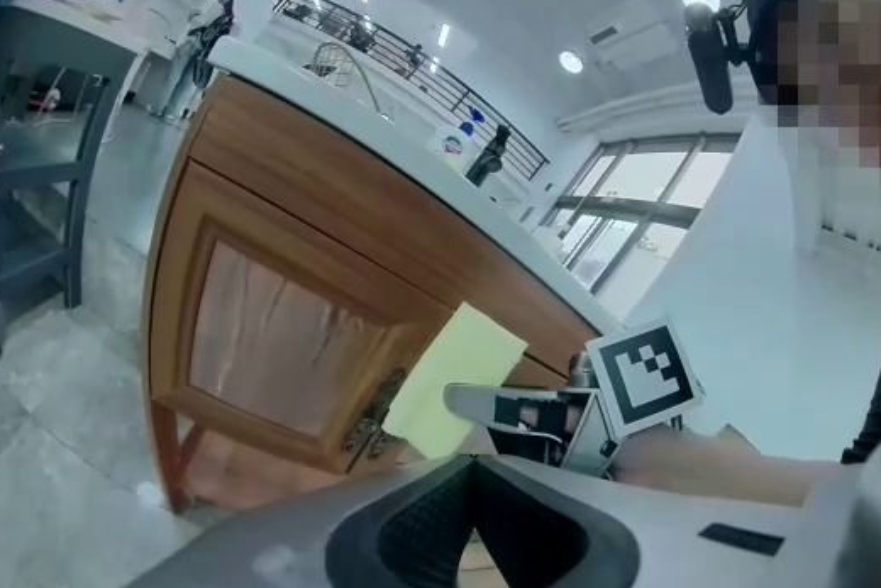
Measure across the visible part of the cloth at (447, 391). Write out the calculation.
True size ~ 13.9 cm
Endpoints: (412, 444), (495, 322)
Size in pixels = sqrt((495 - 412)**2 + (444 - 322)**2) = 148 px
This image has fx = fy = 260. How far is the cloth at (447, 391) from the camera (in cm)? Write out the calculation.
Depth = focal length * true size / size in pixels = 260 * 13.9 / 148 = 24.4 cm
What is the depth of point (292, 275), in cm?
19.0
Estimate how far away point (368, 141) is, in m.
0.154
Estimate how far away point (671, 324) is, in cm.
14.5
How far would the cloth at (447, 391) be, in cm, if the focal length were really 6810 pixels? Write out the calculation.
Depth = focal length * true size / size in pixels = 6810 * 13.9 / 148 = 639.6 cm
